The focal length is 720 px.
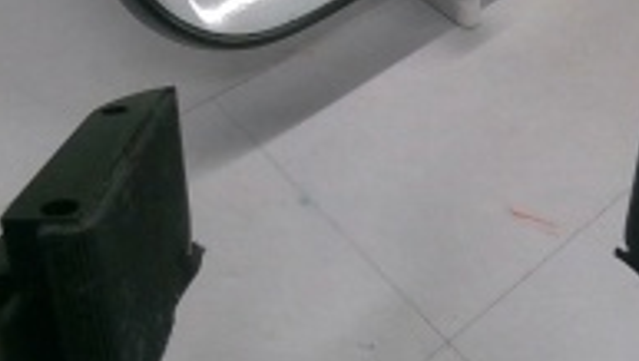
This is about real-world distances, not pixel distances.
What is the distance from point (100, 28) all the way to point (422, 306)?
0.412 feet

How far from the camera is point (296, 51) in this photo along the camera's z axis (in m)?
0.213

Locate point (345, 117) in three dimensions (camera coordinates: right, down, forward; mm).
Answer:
(8, -17, 198)

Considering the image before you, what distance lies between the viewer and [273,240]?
0.173m

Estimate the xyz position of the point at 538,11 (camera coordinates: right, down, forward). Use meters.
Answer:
(0.070, -0.054, 0.228)

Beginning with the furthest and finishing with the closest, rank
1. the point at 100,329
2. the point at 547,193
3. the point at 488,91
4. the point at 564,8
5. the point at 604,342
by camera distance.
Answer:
the point at 564,8 → the point at 488,91 → the point at 547,193 → the point at 604,342 → the point at 100,329

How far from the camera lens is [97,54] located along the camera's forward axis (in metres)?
0.209

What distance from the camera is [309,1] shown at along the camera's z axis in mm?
180

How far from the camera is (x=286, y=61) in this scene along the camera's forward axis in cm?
21.0

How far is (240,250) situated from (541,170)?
8.2 centimetres

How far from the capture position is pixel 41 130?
192 millimetres

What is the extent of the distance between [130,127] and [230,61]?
11.6 centimetres

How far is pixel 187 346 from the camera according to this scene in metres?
0.156

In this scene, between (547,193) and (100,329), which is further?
(547,193)

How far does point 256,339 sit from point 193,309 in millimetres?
16

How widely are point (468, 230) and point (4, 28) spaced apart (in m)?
0.144

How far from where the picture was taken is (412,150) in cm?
19.2

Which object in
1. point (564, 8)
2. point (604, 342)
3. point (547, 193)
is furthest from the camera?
point (564, 8)

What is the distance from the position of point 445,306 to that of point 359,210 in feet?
0.107

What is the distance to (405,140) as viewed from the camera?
194mm

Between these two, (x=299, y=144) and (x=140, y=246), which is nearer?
(x=140, y=246)

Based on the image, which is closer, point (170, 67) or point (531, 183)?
point (531, 183)

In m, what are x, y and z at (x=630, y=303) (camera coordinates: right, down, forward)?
(0.074, 0.029, 0.165)
